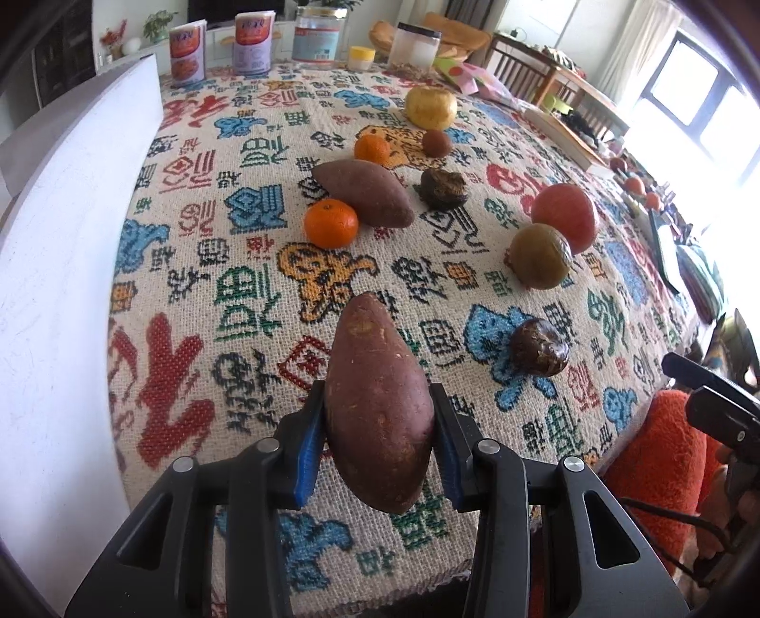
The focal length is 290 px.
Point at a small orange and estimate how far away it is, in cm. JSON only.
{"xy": [331, 222], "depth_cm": 16.7}
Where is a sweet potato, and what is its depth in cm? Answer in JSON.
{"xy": [378, 404], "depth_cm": 9.2}
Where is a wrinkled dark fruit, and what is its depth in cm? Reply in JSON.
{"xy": [539, 348], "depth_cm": 15.0}
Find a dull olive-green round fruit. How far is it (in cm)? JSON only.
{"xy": [539, 256], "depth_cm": 17.8}
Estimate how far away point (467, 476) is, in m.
0.07
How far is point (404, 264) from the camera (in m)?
0.19
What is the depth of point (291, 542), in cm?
10.2
